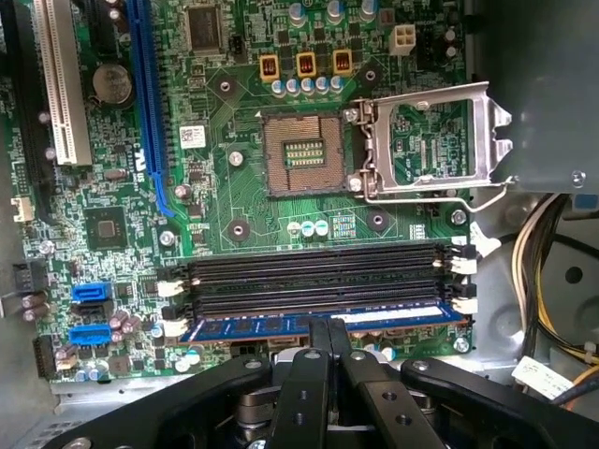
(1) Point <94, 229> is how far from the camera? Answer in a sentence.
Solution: That's 199 millimeters.
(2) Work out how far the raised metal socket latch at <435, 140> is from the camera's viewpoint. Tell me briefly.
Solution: Roughly 194 millimeters.
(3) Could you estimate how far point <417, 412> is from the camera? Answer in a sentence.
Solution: The camera is 82 millimeters from point <417, 412>.
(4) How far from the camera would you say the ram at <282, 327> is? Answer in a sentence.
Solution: It's 181 millimeters away.
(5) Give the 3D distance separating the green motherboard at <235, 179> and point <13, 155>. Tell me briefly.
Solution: roughly 119 millimeters
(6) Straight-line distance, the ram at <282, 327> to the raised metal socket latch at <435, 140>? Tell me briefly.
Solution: ~125 millimeters
